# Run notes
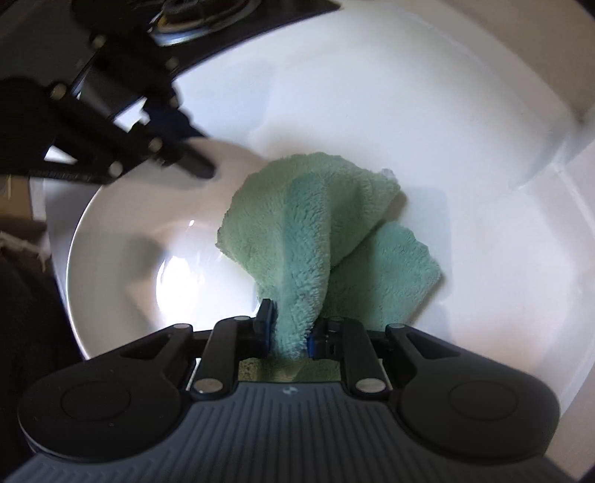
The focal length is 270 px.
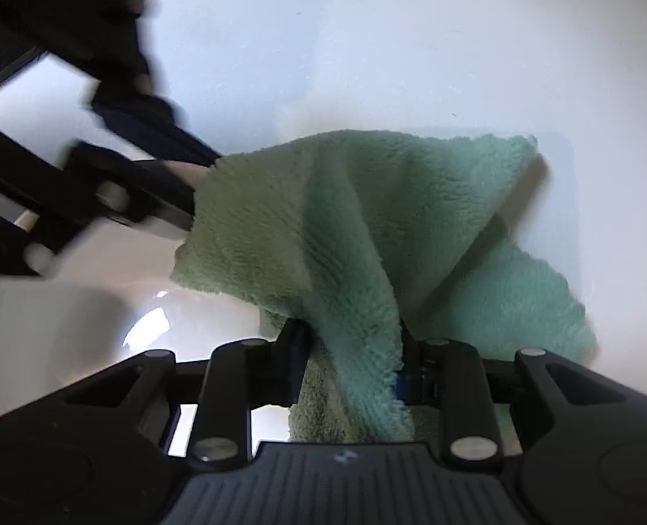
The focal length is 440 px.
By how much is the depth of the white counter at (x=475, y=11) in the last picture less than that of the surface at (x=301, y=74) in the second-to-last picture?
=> 46 mm
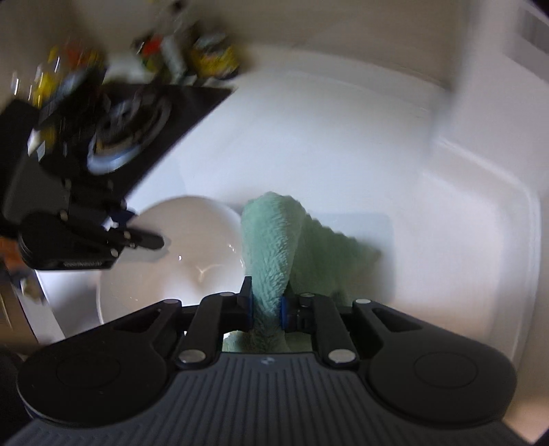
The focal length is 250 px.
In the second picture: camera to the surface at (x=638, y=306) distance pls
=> 177 mm
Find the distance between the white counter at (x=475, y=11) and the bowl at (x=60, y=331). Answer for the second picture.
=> 285 mm
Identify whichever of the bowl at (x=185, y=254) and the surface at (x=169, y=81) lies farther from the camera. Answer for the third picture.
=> The surface at (x=169, y=81)
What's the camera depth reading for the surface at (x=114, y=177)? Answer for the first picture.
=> 135 mm
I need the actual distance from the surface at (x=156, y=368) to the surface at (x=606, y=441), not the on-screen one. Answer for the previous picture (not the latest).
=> 83 mm
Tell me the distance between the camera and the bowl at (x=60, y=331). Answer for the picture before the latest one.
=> 191 mm
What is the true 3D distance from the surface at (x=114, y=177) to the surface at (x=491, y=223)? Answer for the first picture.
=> 294 mm
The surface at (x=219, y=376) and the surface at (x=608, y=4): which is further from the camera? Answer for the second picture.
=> The surface at (x=608, y=4)
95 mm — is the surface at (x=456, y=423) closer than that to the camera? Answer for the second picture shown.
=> Yep
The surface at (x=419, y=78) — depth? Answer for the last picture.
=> 340 mm
